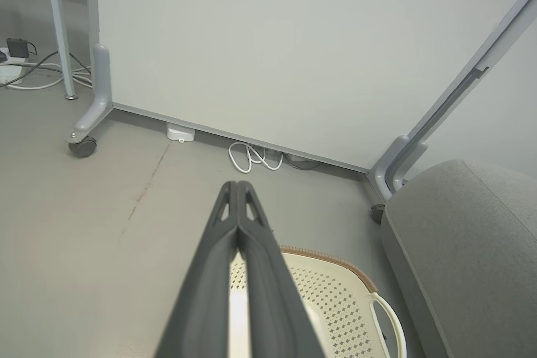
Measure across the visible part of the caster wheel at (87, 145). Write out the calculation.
True size ≈ 6.3 cm
Edges: (73, 152), (96, 142)
Size in the image = sqrt((96 - 73)^2 + (152 - 142)^2) = 25 px
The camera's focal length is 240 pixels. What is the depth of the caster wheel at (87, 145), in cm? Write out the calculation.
Depth = focal length * true size / size in the image = 240 * 6.3 / 25 = 60.5 cm
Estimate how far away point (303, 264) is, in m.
0.455
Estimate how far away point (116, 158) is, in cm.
68.8
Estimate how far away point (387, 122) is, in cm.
75.8
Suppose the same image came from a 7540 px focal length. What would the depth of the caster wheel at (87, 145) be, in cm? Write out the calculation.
Depth = focal length * true size / size in the image = 7540 * 6.3 / 25 = 1900.1 cm
